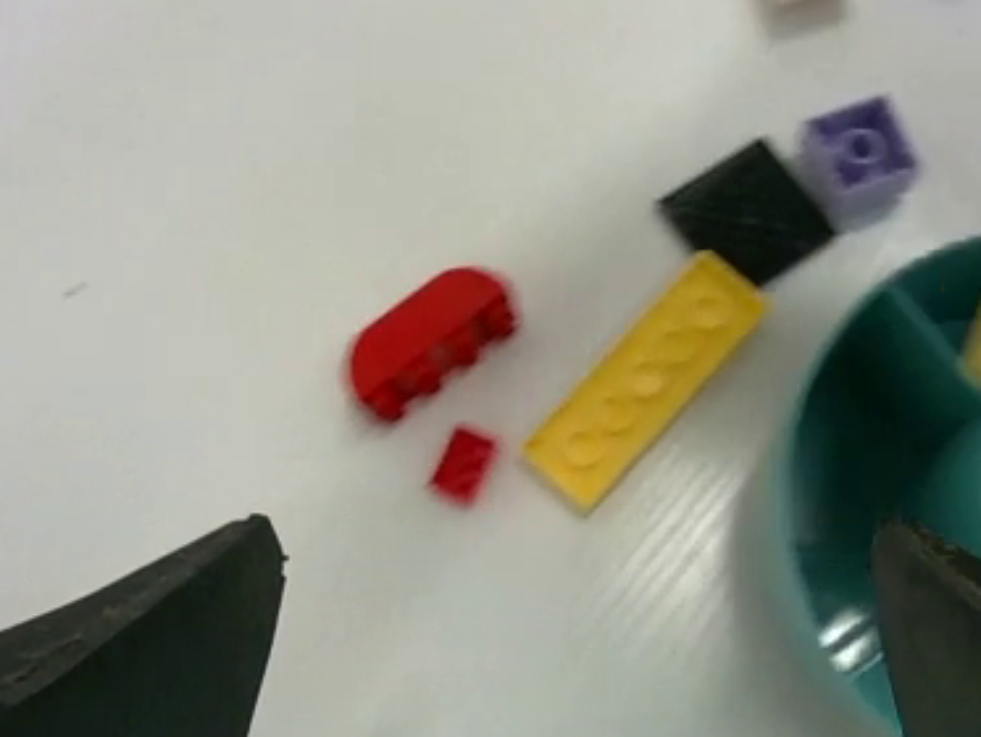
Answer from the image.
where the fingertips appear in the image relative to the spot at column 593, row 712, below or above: above
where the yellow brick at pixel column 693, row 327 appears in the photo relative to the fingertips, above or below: above
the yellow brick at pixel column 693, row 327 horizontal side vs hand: right
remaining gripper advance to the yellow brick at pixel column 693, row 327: 0.17 meters
